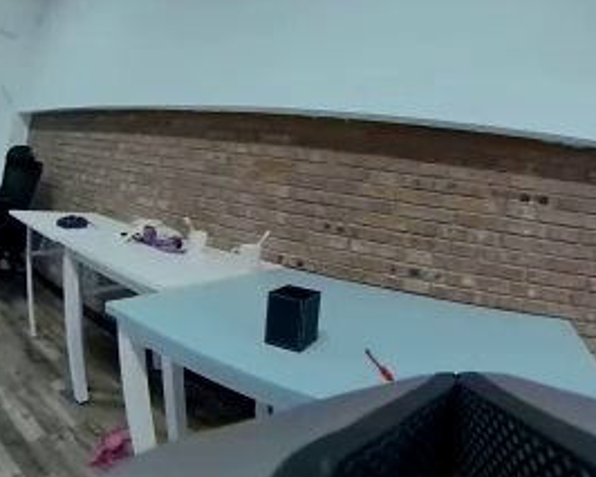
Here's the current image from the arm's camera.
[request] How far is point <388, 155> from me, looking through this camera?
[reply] 123.9 cm
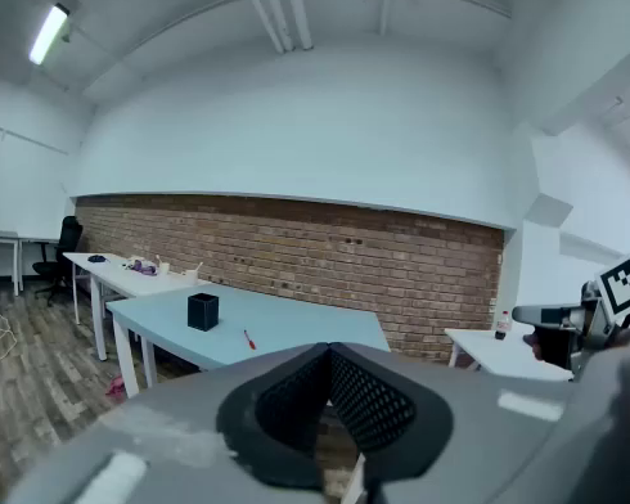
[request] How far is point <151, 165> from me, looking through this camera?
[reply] 132.7 cm
